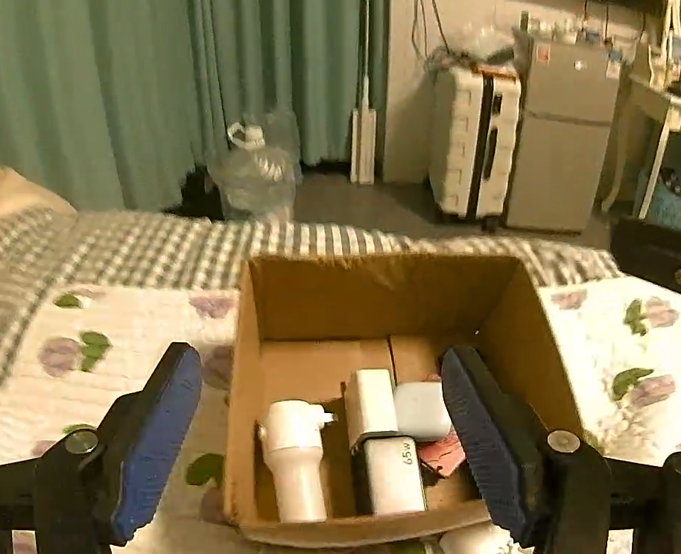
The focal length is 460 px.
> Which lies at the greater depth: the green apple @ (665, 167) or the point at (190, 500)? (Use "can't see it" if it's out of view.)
can't see it
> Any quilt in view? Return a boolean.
true
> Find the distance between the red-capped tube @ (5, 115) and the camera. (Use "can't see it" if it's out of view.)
can't see it
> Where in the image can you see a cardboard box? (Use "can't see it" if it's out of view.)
(389, 298)
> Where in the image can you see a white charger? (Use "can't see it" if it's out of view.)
(370, 399)
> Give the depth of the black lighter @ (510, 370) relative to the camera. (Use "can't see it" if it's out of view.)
can't see it
